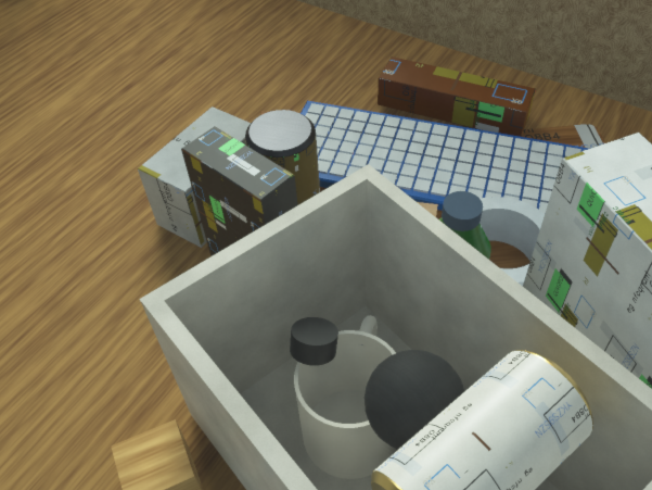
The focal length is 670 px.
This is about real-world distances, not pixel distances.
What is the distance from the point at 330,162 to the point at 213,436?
1.145 feet

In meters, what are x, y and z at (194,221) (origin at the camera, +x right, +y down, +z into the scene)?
(-0.130, -0.024, 0.667)

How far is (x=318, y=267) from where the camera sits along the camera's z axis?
0.540 metres

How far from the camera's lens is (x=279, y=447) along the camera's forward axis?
0.372m

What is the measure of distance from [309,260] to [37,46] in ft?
2.127

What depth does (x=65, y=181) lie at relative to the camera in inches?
30.37

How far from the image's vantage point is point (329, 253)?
0.538 meters

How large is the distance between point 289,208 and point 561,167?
0.673 feet

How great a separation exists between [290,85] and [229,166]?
389 millimetres

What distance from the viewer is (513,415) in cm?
35.9

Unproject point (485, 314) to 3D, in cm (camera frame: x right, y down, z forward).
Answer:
(11.4, 4.9, 46.9)

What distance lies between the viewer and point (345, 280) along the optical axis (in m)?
0.582

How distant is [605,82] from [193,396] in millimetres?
788

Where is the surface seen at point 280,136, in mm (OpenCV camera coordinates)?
(-42, -100, 619)

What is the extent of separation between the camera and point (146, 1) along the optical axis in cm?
102.2

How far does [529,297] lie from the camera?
0.431 meters

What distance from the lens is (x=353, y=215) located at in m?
0.528
